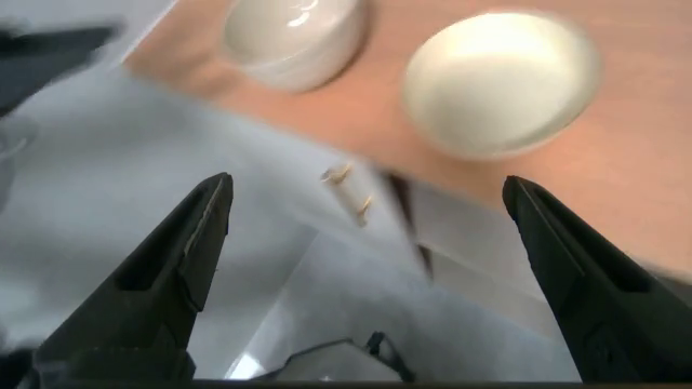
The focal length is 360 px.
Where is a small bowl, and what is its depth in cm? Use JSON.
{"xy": [292, 38], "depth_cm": 39.4}
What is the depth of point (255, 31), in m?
0.375
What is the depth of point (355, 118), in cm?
31.0
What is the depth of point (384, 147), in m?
0.286
